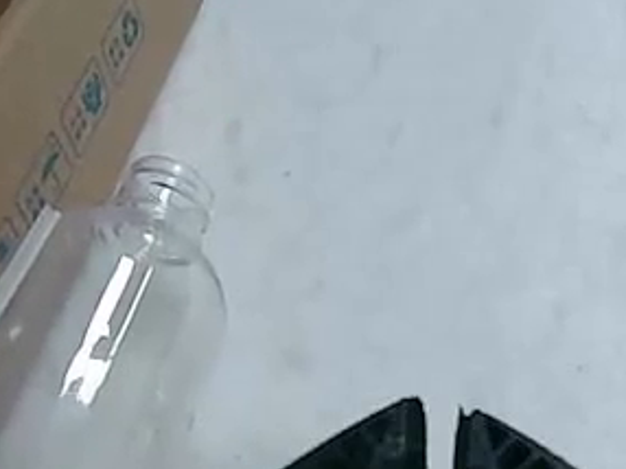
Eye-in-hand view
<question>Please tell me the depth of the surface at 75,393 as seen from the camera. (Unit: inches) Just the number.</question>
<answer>7.9</answer>
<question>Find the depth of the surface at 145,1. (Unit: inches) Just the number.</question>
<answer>9.3</answer>
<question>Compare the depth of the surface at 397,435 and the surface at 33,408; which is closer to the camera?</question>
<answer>surface at 397,435</answer>
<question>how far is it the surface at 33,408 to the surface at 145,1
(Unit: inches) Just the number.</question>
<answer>3.7</answer>
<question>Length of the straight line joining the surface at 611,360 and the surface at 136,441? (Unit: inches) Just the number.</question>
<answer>3.6</answer>
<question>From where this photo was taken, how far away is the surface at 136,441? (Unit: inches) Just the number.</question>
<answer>7.6</answer>
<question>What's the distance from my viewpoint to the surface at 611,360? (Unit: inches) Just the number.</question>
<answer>7.4</answer>
